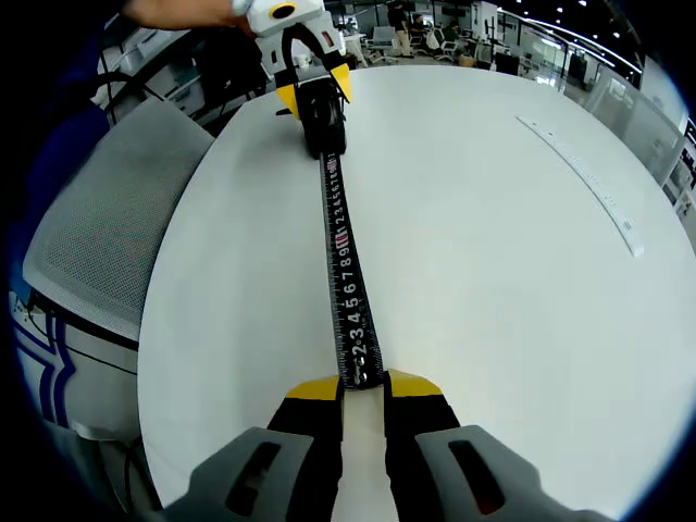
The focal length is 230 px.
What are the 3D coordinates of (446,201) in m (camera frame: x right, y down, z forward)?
(0.077, -0.056, 0.185)

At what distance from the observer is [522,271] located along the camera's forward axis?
14.4 centimetres

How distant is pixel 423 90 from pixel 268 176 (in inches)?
13.49

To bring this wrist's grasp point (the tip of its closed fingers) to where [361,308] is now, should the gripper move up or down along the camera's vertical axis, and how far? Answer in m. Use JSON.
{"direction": "up", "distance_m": 0.037}

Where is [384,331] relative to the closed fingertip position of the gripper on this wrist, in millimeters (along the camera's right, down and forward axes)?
(13, -21, 15)

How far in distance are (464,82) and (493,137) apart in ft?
1.021

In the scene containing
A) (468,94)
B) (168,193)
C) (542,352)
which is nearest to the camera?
(542,352)

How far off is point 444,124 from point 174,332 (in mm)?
399

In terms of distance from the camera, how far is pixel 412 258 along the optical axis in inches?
6.41

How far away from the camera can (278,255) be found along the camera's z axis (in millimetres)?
182

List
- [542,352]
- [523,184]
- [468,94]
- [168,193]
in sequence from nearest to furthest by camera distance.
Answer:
1. [542,352]
2. [523,184]
3. [168,193]
4. [468,94]

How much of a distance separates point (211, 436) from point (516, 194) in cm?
34.1

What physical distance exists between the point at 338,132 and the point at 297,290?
16.9 cm

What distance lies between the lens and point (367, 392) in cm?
12.0

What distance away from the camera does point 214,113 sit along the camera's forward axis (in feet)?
2.723

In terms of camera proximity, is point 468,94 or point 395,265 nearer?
point 395,265

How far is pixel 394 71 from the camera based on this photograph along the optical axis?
444 millimetres

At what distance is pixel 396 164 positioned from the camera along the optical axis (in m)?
0.218

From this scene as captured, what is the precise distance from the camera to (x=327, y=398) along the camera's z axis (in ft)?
0.269

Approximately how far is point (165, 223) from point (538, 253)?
472 millimetres

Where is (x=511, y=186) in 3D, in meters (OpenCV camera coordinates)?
(0.157, -0.081, 0.186)

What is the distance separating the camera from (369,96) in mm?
340

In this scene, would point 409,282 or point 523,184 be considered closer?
point 409,282

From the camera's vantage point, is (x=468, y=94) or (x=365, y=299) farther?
(x=468, y=94)

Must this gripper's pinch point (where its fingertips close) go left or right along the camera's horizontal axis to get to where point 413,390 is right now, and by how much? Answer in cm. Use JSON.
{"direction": "right", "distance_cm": 2.0}

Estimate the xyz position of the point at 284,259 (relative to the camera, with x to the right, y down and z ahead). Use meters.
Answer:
(-0.058, -0.006, 0.179)

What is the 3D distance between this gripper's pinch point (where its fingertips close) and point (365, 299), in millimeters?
44
